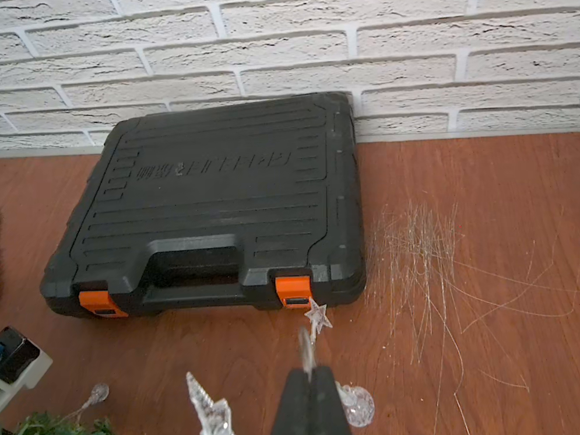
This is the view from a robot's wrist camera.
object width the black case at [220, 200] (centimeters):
36
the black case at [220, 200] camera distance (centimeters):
47
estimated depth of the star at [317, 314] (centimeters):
43
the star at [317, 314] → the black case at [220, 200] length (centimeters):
17
